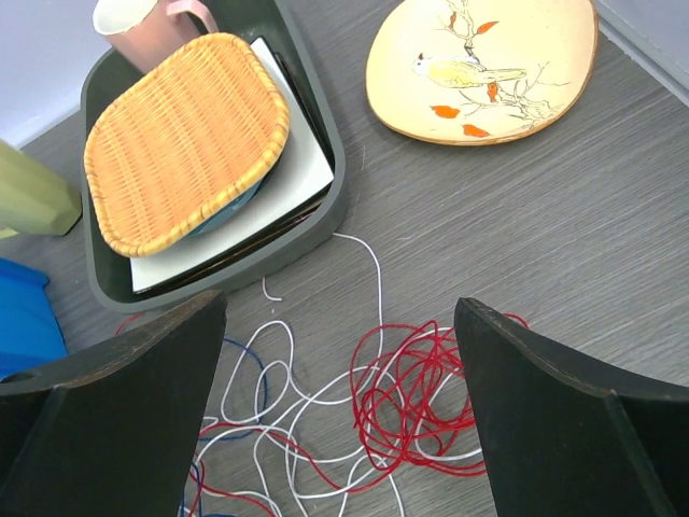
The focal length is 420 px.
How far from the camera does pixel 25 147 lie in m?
0.584

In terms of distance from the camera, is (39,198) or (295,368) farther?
(39,198)

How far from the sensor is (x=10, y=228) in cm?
46.0

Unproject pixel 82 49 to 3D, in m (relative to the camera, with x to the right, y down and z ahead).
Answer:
(-0.348, -0.275, 0.550)

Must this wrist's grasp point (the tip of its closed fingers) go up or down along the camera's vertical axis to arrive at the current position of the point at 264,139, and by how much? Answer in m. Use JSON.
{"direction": "up", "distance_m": 0.115}

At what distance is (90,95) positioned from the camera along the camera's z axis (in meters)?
0.474

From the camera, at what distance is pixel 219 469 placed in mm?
338

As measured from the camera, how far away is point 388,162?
0.389m

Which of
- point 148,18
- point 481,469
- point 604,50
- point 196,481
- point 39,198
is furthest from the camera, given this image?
point 39,198

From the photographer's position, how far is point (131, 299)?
369 millimetres

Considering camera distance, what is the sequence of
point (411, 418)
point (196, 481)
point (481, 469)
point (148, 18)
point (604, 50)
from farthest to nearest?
point (148, 18), point (604, 50), point (196, 481), point (411, 418), point (481, 469)

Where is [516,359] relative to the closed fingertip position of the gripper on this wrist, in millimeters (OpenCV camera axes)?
(42, 6, -52)

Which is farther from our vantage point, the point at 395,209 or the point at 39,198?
the point at 39,198

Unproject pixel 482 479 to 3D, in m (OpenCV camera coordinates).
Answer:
(0.091, 0.148, 0.279)

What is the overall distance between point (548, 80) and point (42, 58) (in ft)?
1.986

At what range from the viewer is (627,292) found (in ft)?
0.957

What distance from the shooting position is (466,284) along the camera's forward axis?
32.8cm

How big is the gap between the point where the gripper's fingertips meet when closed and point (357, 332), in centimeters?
19.7

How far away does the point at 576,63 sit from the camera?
0.338m

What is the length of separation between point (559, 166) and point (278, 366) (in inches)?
11.11

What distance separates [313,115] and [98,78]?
0.266m

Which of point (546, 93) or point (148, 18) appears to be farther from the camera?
point (148, 18)

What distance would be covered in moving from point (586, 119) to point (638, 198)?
8.1 cm

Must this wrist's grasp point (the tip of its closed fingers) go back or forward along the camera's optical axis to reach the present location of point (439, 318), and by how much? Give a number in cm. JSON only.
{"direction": "forward", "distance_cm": 17.6}

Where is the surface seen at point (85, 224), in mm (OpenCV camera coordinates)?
(-248, -32, 397)

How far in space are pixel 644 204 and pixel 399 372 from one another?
0.721 feet

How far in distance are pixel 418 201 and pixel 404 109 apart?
0.292ft
